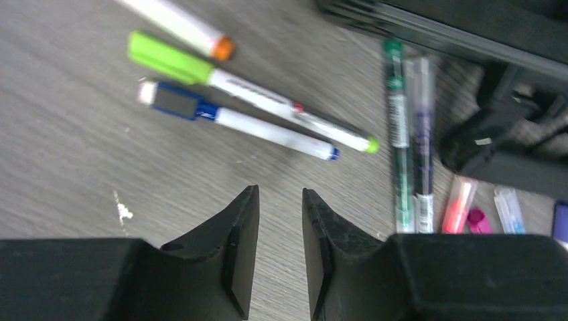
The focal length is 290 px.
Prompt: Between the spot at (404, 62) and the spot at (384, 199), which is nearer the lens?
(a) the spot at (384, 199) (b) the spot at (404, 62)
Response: (b)

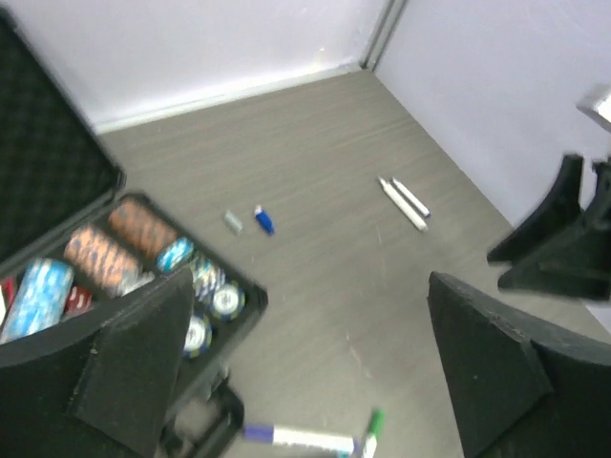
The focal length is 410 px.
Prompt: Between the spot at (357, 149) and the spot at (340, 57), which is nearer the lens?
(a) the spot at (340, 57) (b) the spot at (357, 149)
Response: (b)

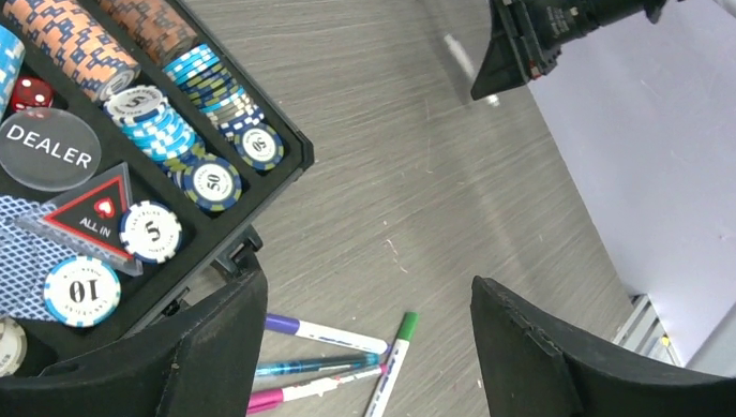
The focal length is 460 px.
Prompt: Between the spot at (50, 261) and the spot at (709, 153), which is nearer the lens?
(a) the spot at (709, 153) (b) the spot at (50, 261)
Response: (b)

